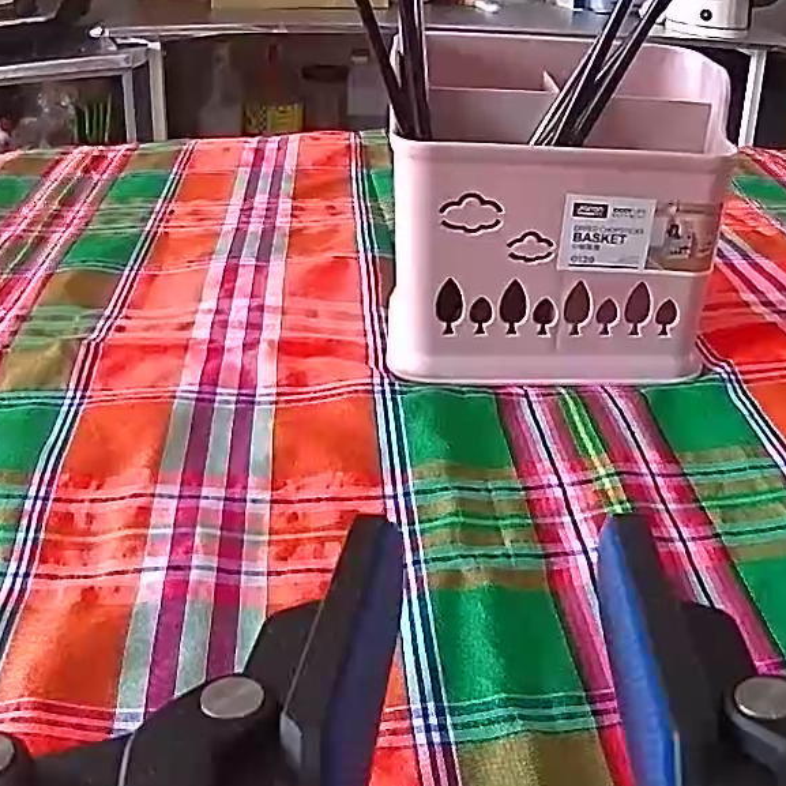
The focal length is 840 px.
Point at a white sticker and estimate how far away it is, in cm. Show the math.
Position in the image: (602, 232)
Edge pixels: (562, 231), (650, 236)
Size in pixels = sqrt((650 - 562)^2 + (236 - 231)^2) = 88 px
Physical size ≈ 3.9 cm
Distance from the camera = focal length * physical size / size in pixels = 840 * 3.9 / 88 = 37.2 cm
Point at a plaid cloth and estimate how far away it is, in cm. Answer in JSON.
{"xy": [96, 428], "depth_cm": 31.4}
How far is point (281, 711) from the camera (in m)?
0.078
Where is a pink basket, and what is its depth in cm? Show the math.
Position in the image: (534, 262)
Edge pixels: (393, 207), (719, 210)
Size in pixels = sqrt((719 - 393)^2 + (210 - 207)^2) = 326 px
Physical size ≈ 14.0 cm
Distance from the camera = focal length * physical size / size in pixels = 840 * 14.0 / 326 = 36.1 cm
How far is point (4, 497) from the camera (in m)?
0.272
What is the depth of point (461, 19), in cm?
132.4
